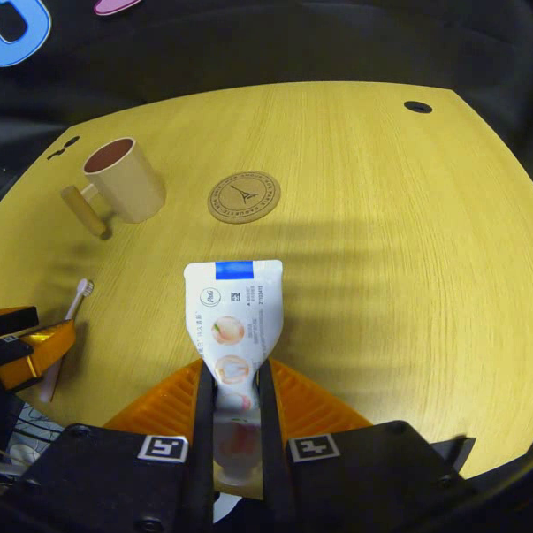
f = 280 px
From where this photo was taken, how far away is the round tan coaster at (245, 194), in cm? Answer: 35.5 cm
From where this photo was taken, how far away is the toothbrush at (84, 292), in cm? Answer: 31.1 cm
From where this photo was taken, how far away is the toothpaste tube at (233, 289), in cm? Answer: 13.1 cm
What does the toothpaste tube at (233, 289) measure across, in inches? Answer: 1.6 in
